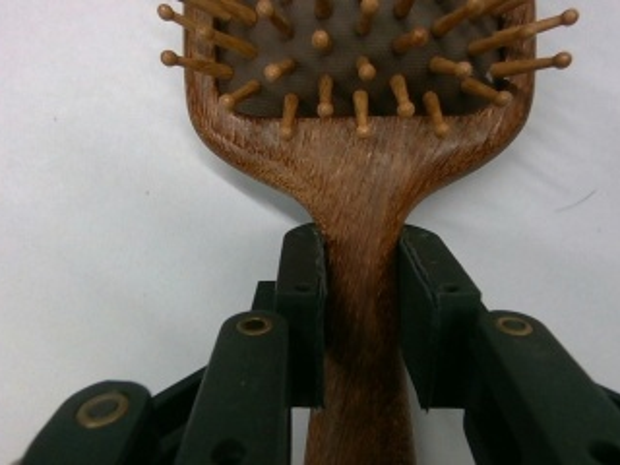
Find the hairbrush. Give the pixel, then the depth in metres.
(361, 163), 0.083 m
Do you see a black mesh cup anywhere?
nope
